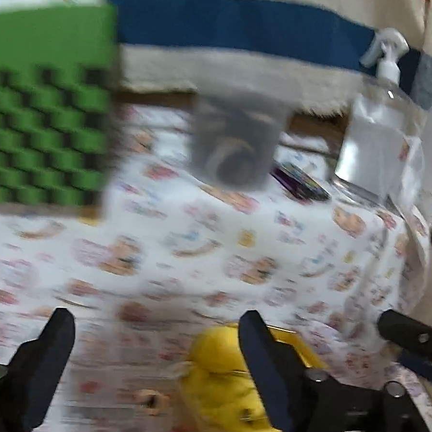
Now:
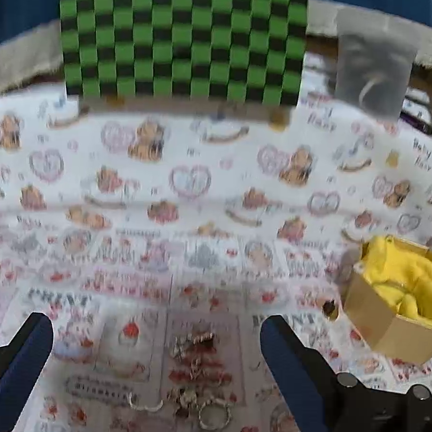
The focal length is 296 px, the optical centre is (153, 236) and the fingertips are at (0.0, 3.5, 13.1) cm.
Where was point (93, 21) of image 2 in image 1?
out of view
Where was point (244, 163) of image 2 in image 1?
[63, 256]
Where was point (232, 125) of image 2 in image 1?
[43, 222]
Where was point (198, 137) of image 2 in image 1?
[14, 232]
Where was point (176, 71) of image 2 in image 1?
out of view
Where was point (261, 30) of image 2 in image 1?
[47, 126]
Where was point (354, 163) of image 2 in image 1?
[194, 247]
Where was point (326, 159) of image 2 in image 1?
[157, 246]
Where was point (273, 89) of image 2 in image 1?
[67, 190]
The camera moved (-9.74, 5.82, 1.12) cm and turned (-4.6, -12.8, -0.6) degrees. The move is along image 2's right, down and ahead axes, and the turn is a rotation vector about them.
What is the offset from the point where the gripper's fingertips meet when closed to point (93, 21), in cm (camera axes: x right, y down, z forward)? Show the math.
Match in image 1: out of view, so can't triangulate
Estimated depth ~ 16.0 cm
Right of the camera ~ -4.1 cm
Down from the camera ~ -14.7 cm
Offset = (right, down, depth) - fingertips = (-4.1, -14.7, 16.0) - (0.0, 3.5, 13.1) = (-4.1, -18.2, 2.9) cm
Between the fingers? no
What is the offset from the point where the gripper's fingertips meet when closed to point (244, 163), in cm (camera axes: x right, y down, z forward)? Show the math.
Match in image 1: (63, 256)
Lens distortion: too large to triangulate
Estimated depth ~ 23.6 cm
Right of the camera ~ 7.7 cm
Down from the camera ~ -6.2 cm
Offset = (right, down, depth) - fingertips = (7.7, -6.2, 23.6) - (0.0, 3.5, 13.1) = (7.7, -9.7, 10.5) cm
Between the fingers? no
